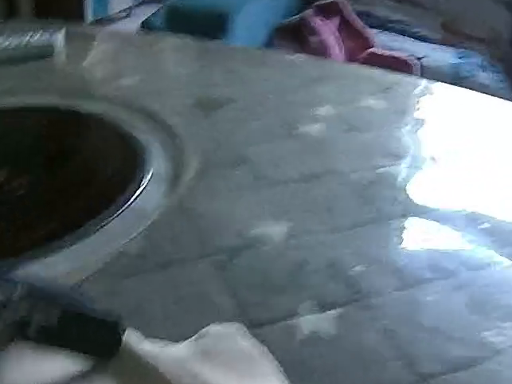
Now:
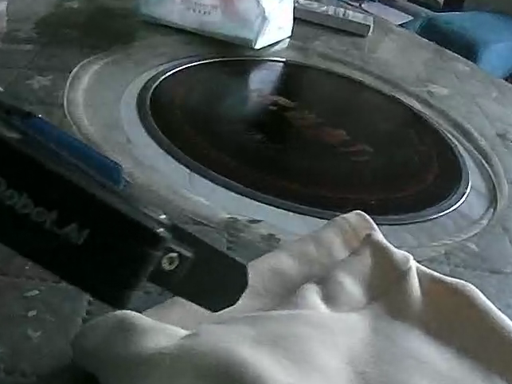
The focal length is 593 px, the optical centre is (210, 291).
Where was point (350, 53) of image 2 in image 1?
[36, 80]
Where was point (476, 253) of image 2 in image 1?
[138, 254]
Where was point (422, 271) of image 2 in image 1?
hidden
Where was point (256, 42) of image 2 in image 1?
out of view
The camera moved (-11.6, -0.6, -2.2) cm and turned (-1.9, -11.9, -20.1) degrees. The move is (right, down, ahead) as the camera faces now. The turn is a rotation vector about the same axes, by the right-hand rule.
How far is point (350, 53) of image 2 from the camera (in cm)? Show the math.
Same point in image 1: (36, 80)
Lens distortion: too large to triangulate
Depth ≈ 53.8 cm
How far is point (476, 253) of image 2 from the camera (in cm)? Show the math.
Same point in image 1: (138, 254)
Lens distortion: too large to triangulate
Depth ≈ 31.4 cm
